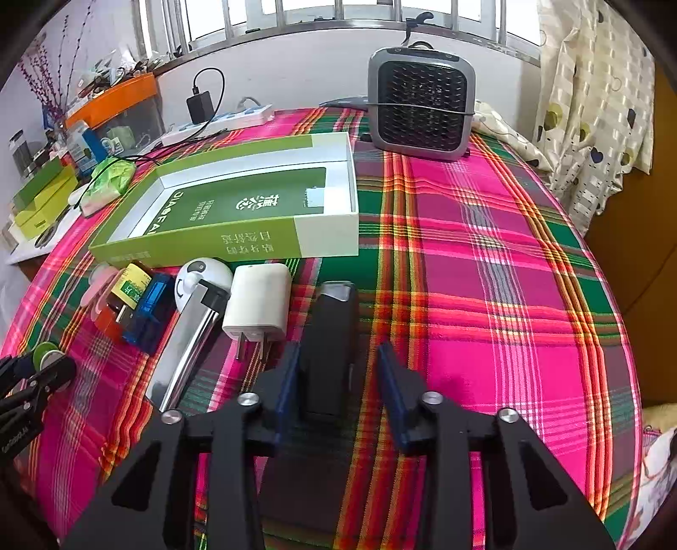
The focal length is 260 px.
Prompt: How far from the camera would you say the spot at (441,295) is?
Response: Looks like 0.146 metres.

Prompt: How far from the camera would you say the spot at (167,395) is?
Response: Looks like 0.104 metres.

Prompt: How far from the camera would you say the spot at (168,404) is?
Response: Looks like 0.103 metres.

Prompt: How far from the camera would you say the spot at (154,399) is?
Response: Looks like 0.103 metres.

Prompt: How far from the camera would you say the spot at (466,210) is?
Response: Looks like 0.198 metres.

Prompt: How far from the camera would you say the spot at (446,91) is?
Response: Looks like 0.191 metres.

